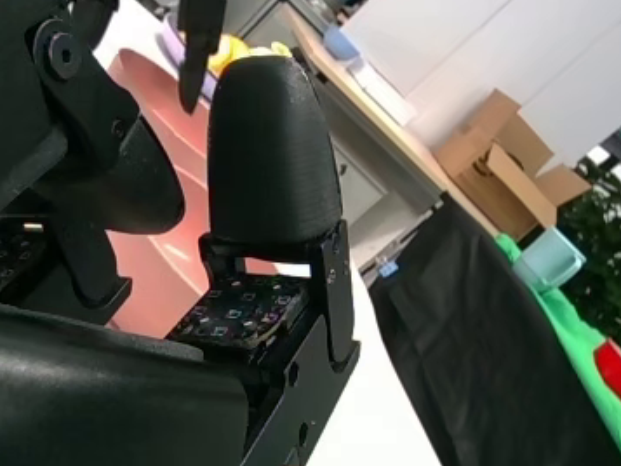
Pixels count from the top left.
Can you tell how far the point at (607, 108) is from the camera? No need to be exact. Tell me briefly.
Somewhere near 230 cm.

Looking at this photo, what's the depth of the point at (536, 79)? No need to be exact. Tell me briefly.
219 cm.

From where this photo was taken, how far away is the point at (447, 167)? No need to be exact. Tell me briefly.
About 207 cm.

How far off is the point at (538, 44) from whoever took this picture? No need to be exact. Tell me briefly.
Its depth is about 214 cm.

